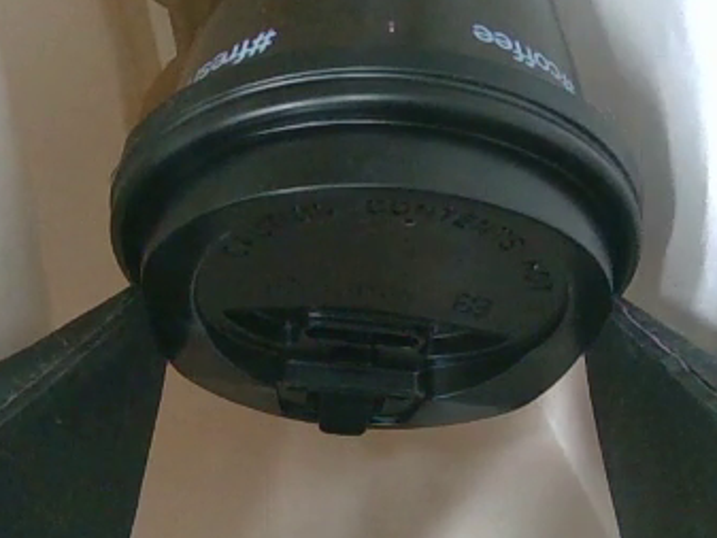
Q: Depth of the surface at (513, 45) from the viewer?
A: ~125mm.
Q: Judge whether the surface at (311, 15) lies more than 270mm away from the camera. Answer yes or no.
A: No.
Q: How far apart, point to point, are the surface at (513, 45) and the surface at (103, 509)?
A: ~89mm.
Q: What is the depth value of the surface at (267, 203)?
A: ~109mm.
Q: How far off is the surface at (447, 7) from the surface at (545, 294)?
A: ~46mm.
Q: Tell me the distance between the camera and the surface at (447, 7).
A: ~124mm.
